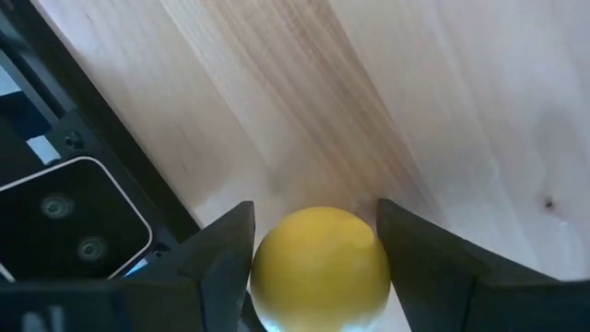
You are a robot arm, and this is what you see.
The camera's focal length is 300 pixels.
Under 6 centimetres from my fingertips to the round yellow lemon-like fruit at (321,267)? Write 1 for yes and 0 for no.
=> 1
